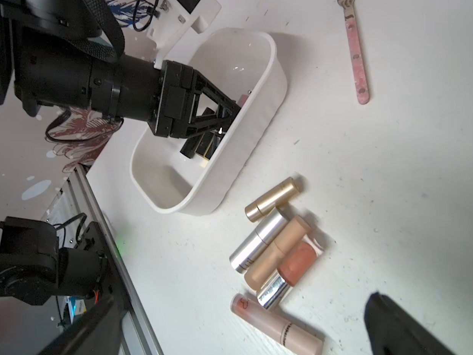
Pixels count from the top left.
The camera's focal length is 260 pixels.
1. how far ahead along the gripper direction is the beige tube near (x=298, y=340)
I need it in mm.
Something like 67 mm.
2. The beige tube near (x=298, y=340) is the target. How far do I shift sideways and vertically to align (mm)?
46 mm right and 133 mm down, roughly.
